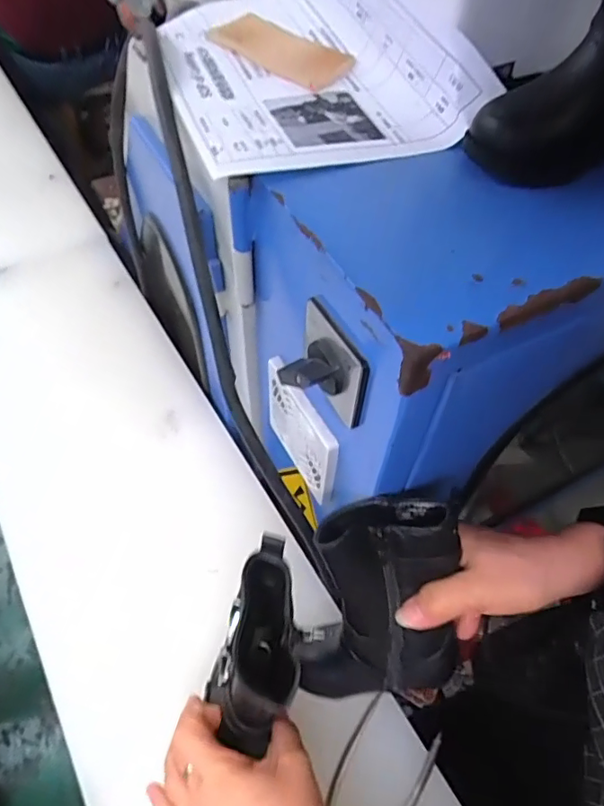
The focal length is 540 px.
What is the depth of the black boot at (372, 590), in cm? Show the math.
Edges: (378, 497), (378, 691)
Actual size ≈ 14.3 cm
Size in pixels = 691 - 497 = 194 px
Depth = focal length * actual size / size in pixels = 540 * 14.3 / 194 = 39.8 cm
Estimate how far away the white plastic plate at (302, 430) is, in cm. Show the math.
Edges: (277, 356), (322, 505)
Actual size ≈ 12.6 cm
Size in pixels = sqrt((322 - 277)^2 + (505 - 356)^2) = 156 px
Depth = focal length * actual size / size in pixels = 540 * 12.6 / 156 = 43.6 cm
